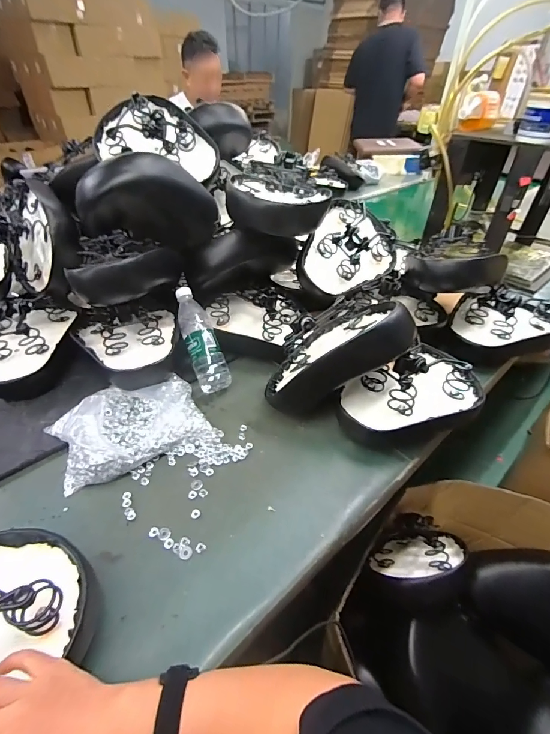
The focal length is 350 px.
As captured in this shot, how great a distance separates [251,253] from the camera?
2.579ft

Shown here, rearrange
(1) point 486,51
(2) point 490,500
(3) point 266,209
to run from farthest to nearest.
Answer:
1. (1) point 486,51
2. (2) point 490,500
3. (3) point 266,209

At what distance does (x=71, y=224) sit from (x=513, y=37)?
1208mm

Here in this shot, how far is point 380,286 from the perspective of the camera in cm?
77.4

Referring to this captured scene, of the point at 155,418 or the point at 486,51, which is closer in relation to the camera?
the point at 155,418

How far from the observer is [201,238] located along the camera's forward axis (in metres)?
0.822

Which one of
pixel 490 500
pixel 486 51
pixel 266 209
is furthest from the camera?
pixel 486 51

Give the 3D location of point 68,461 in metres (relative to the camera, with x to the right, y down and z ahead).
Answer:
(-0.330, 0.150, 0.551)

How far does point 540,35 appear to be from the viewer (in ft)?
2.923

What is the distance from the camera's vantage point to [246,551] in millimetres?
482

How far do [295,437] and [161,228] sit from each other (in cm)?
53.1

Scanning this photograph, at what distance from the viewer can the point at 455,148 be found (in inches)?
40.34

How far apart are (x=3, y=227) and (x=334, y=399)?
2.450 ft

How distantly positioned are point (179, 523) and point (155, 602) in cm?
10.0

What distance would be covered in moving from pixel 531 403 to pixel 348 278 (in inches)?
56.08

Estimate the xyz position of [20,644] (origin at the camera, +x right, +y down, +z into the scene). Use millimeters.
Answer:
(-266, 290, 362)

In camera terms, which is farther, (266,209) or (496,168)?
(496,168)

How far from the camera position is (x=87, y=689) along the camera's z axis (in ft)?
0.995

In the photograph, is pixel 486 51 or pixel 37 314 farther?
pixel 486 51

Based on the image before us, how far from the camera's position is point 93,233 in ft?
2.230

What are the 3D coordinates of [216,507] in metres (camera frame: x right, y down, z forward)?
(-0.088, 0.212, 0.525)

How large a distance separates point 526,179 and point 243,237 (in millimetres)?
803

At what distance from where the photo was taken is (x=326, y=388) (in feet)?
1.967
